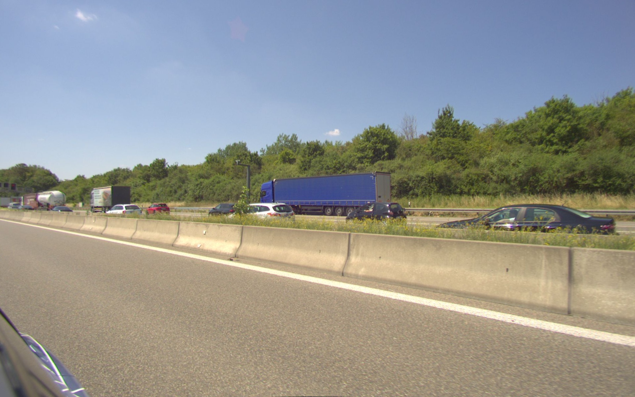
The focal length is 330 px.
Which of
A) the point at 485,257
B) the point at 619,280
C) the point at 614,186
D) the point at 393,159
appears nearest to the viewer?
the point at 619,280

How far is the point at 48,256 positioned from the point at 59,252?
1.15 meters

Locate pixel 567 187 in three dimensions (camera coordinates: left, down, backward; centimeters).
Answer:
(-2356, -85, -3048)

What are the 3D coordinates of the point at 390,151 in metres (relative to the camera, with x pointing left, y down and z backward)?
(-11.22, -6.46, -47.70)

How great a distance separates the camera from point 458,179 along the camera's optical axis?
35871 mm

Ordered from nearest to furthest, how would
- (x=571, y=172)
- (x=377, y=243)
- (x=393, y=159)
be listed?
(x=377, y=243), (x=571, y=172), (x=393, y=159)

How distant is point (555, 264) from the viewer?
14.4 ft

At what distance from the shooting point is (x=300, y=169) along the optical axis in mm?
56806

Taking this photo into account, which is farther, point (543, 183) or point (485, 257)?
point (543, 183)

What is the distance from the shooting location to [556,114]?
33.3m

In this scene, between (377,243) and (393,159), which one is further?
(393,159)

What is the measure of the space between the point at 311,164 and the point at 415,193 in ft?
61.5

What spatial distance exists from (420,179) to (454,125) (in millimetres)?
8492

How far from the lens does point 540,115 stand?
3667 centimetres

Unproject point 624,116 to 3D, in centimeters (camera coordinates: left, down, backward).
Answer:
(-3206, -804, -3386)

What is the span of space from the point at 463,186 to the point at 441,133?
9962 millimetres

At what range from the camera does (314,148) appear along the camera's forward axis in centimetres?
5591

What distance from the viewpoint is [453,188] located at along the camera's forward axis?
35722 mm

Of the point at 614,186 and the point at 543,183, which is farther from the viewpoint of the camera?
the point at 543,183

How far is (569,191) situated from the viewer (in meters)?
29.3

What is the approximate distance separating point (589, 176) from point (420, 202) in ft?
46.4

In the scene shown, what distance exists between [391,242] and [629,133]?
38188 mm

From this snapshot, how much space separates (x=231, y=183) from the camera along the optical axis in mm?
64837
